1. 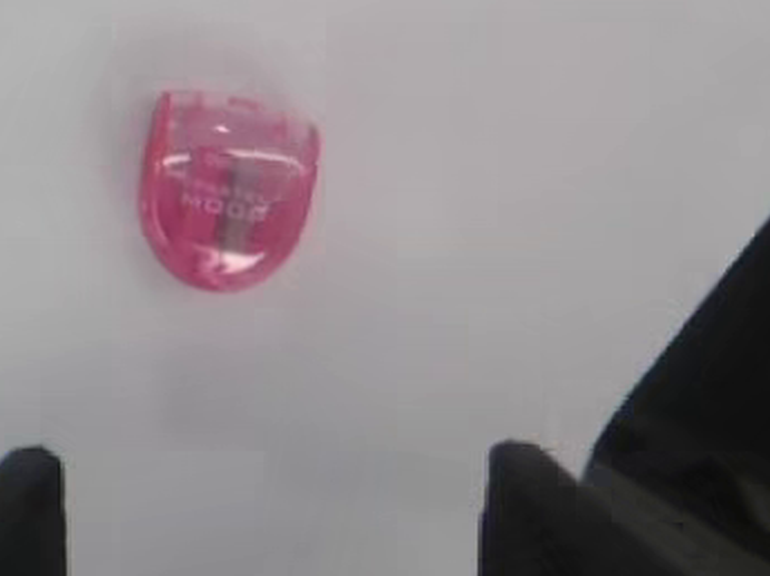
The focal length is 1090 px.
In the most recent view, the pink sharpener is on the left.
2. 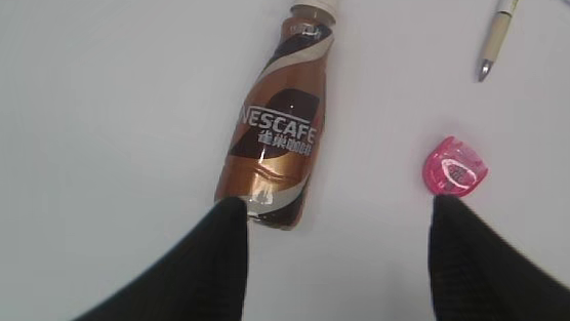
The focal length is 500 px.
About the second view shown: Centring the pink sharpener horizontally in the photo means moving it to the left.
